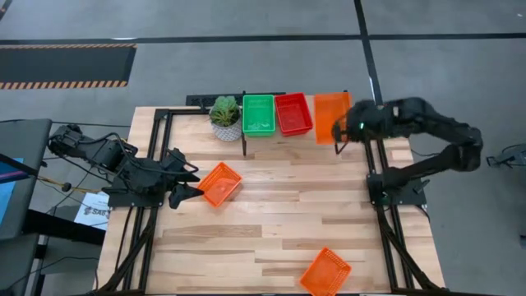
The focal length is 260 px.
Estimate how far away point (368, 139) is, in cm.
70.8
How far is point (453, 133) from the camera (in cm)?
59.3
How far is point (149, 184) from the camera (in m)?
0.67
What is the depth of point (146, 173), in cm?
58.1
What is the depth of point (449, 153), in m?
0.72
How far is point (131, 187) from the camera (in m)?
0.87
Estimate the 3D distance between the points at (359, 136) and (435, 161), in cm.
24.4
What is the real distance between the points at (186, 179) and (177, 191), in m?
0.13
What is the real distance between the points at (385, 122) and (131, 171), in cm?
57.5
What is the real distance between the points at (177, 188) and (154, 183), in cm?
7.4
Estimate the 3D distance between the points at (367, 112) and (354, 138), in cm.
15.1
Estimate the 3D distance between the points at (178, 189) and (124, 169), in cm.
13.0
